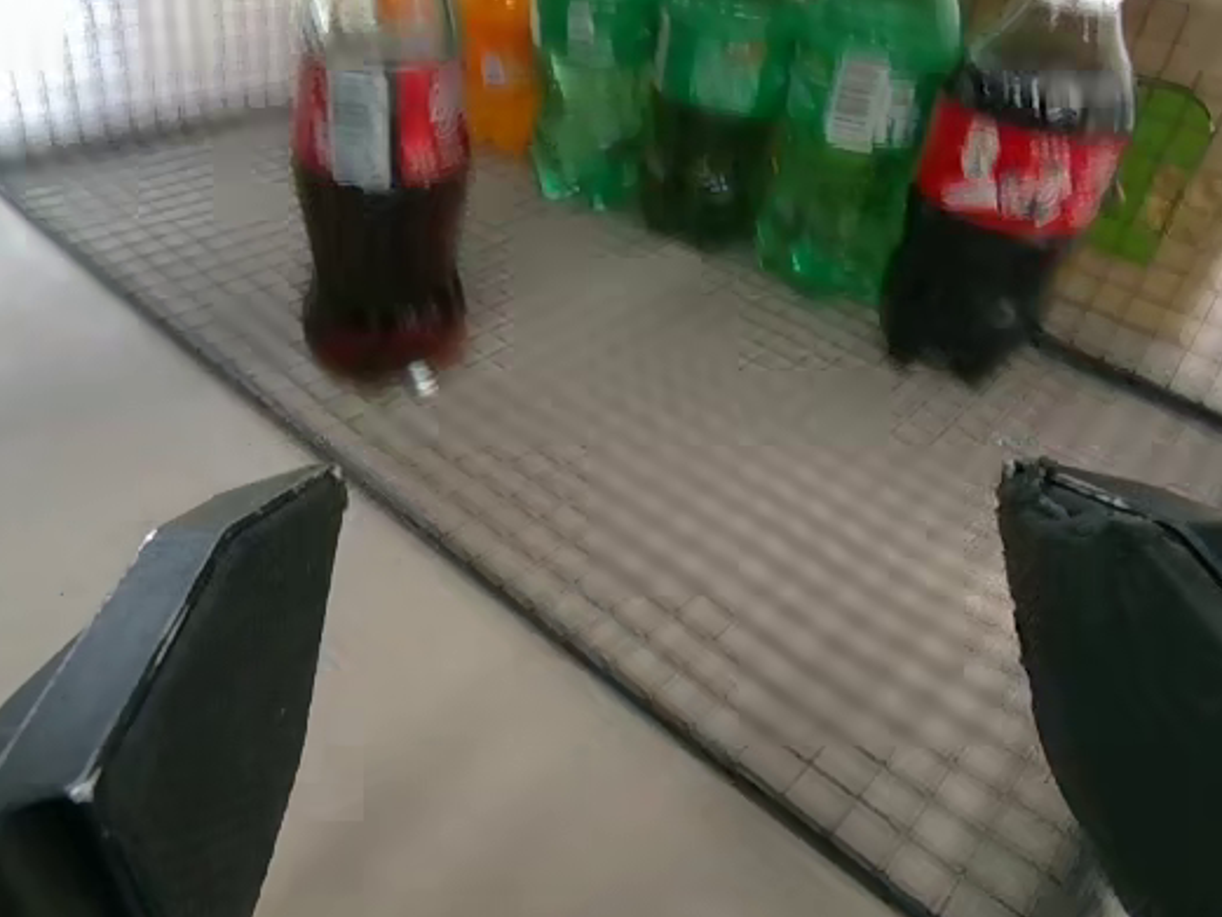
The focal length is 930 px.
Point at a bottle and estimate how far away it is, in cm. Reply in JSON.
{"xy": [1035, 116], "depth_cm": 31.3}
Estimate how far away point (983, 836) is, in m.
0.20
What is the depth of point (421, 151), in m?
0.29
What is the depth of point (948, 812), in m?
0.21
